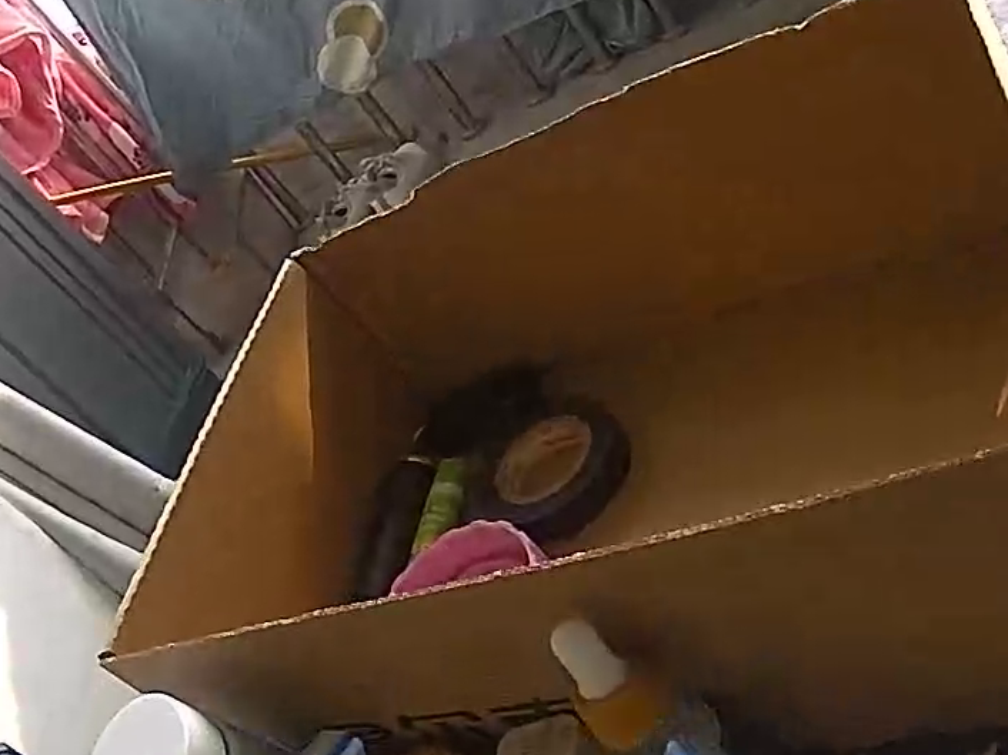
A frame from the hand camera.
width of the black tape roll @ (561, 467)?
Width-wise, the black tape roll @ (561, 467) comes in at 6.1 cm.
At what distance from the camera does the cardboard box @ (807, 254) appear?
Along the camera's viewing axis, the cardboard box @ (807, 254) is 43.3 cm out.
